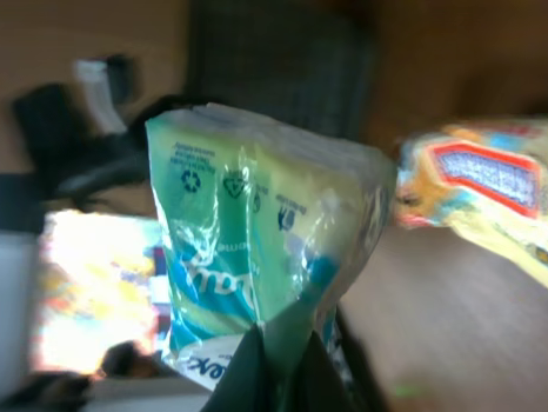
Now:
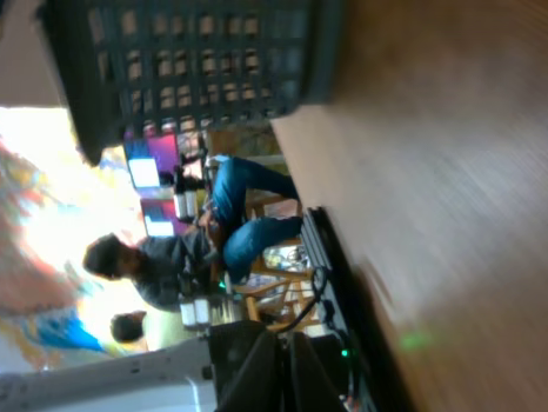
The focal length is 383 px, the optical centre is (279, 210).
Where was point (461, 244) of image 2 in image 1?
[416, 290]
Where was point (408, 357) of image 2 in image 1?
[392, 385]
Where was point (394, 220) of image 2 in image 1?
[381, 287]
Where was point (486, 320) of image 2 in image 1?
[431, 333]
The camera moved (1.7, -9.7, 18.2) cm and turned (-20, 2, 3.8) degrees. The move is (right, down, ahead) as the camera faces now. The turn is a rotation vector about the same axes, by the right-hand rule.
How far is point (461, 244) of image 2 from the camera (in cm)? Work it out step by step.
Match in image 1: (416, 290)
Lens distortion: small
Without the rotation = (416, 290) rotated by (20, -2, -3.8) degrees = (401, 146)
Disparity in y = 146 - 244 = -98 px
Pixels from centre = 146 - 210 = -64 px
Depth = (focal length × move down - pixels from centre × move ahead) / disparity = (383 × (-9.7) - (-64) × 18.2) / (-98) = (-3715.1 - (-1164.8)) / (-98) = -2550.3 / (-98) = 26.0 cm
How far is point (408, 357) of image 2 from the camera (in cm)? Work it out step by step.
Match in image 1: (392, 385)
Lens distortion: small
Without the rotation = (392, 385) rotated by (20, -2, -3.8) degrees = (375, 233)
Disparity in y = 233 - 357 = -124 px
Pixels from centre = 233 - 210 = 23 px
Depth = (focal length × move down - pixels from centre × move ahead) / disparity = (383 × (-9.7) - 23 × 18.2) / (-124) = (-3715.1 - 418.6) / (-124) = -4133.7 / (-124) = 33.3 cm
